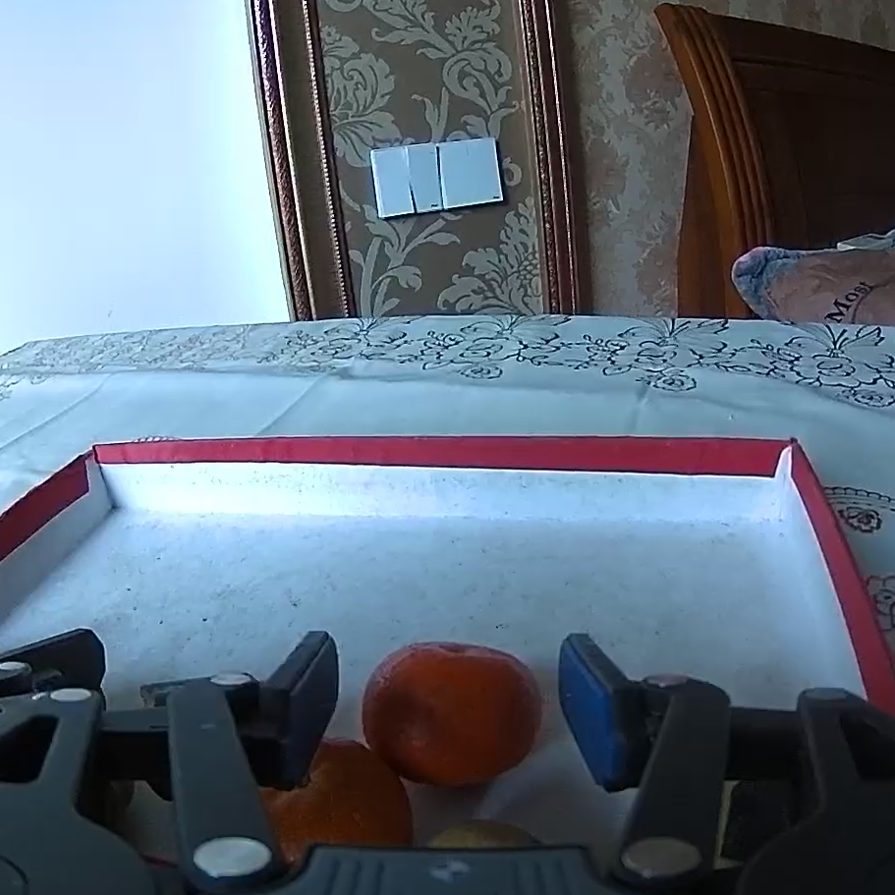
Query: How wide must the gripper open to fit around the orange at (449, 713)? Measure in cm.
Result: approx. 4.2cm
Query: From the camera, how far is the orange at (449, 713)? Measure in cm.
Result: approx. 16.1cm
